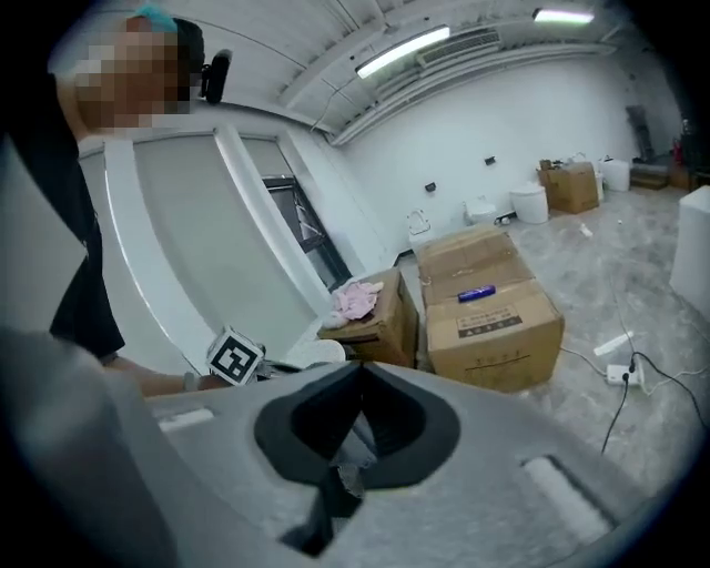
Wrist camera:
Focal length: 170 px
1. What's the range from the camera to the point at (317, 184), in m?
roughly 1.91 meters
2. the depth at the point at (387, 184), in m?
roughly 2.93 meters
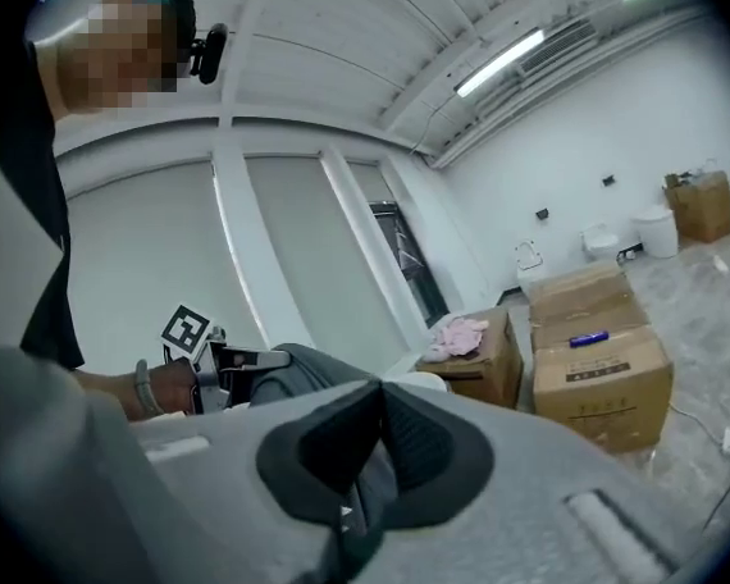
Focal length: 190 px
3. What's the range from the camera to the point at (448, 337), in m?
roughly 1.11 meters
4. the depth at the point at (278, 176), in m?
roughly 1.48 meters
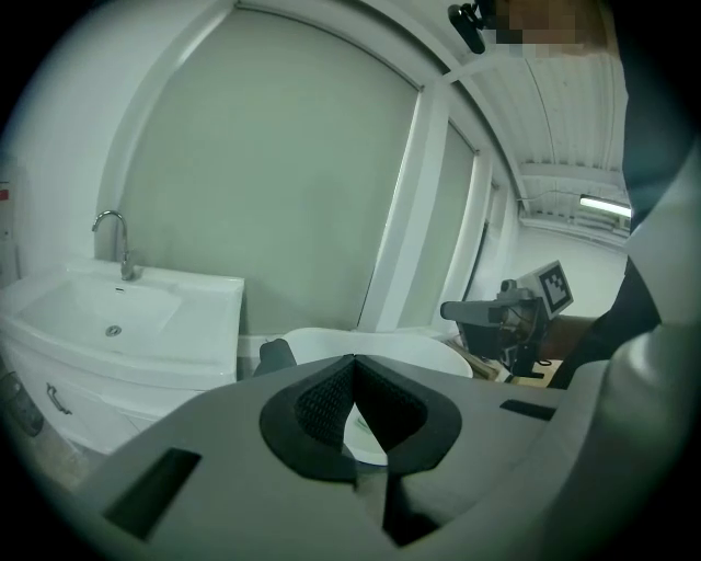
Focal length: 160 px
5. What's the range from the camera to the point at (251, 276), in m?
roughly 0.80 meters
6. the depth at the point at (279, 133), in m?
roughly 0.67 meters
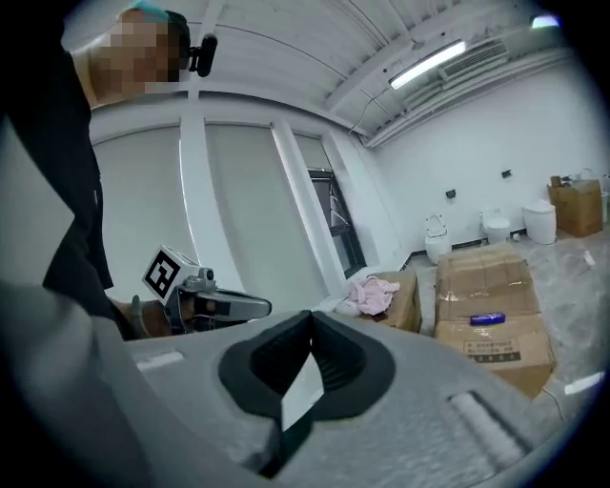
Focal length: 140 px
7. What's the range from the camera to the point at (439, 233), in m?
roughly 2.04 meters
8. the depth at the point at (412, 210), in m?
roughly 2.59 meters
